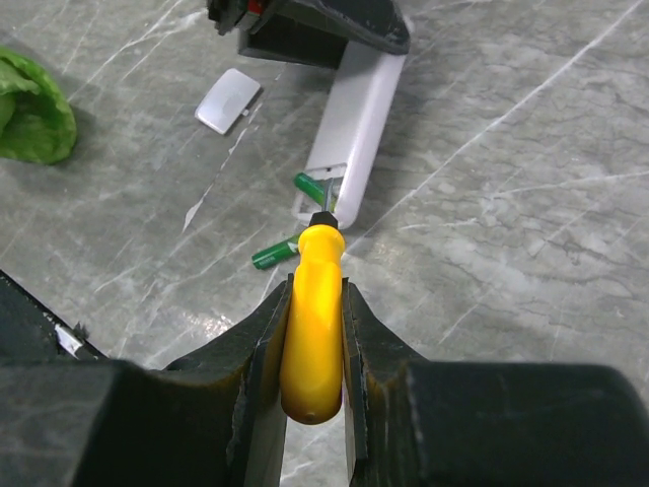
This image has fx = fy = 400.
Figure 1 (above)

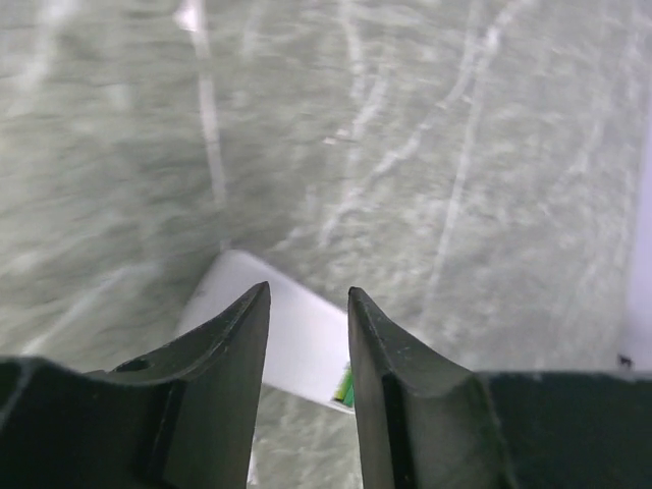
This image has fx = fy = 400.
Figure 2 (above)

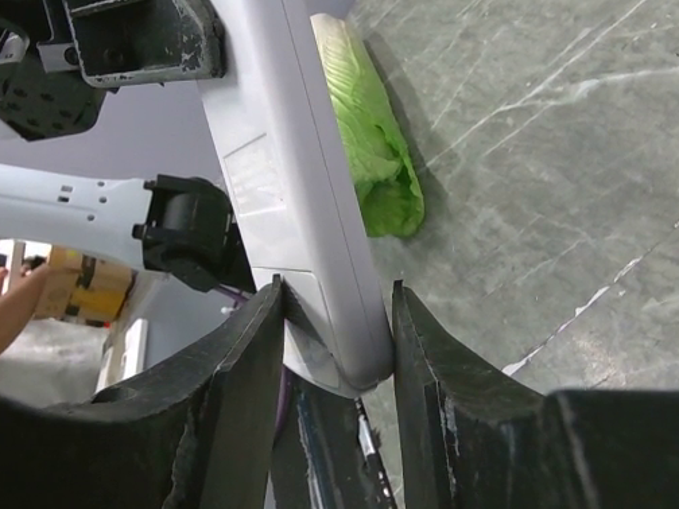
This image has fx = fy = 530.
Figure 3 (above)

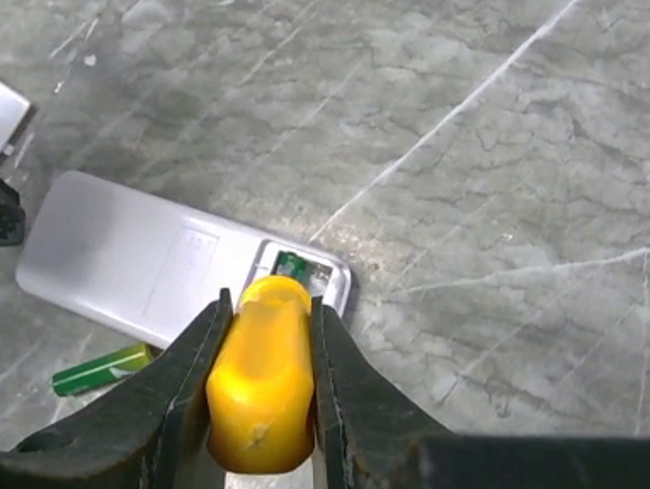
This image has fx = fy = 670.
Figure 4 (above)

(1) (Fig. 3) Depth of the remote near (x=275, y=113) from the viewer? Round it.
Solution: around 12 centimetres
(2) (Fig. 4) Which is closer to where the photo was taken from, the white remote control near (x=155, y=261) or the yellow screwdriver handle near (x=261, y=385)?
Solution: the yellow screwdriver handle
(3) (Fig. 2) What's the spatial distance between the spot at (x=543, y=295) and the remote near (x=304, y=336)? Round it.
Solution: around 31 centimetres
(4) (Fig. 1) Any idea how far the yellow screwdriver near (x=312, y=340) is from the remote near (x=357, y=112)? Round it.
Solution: around 16 centimetres
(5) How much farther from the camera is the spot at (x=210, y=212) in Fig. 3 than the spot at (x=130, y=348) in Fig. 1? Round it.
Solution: 20 centimetres
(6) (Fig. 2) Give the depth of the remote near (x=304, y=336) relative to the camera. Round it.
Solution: around 22 centimetres
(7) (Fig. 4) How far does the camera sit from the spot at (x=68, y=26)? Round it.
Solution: around 31 centimetres
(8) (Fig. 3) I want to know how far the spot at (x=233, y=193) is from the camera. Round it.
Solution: around 16 centimetres
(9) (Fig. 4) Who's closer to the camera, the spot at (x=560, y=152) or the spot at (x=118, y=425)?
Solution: the spot at (x=118, y=425)
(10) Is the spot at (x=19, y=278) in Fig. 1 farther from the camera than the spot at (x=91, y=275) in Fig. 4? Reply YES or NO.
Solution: YES
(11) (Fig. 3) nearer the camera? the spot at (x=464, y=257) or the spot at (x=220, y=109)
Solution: the spot at (x=220, y=109)
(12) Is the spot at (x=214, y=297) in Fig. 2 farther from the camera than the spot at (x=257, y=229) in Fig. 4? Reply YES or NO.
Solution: NO
